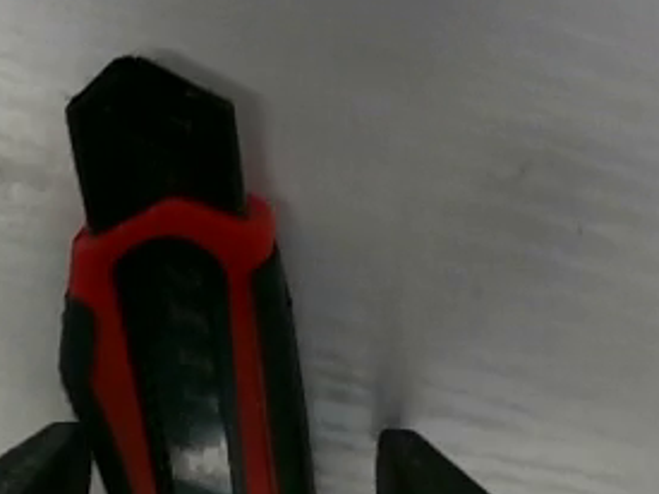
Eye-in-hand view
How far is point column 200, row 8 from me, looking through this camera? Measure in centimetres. 11.4
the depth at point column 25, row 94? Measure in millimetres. 119
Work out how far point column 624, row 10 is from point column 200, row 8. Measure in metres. 0.050
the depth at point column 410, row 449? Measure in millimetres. 130
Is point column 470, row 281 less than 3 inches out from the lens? No.
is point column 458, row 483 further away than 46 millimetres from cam Yes.
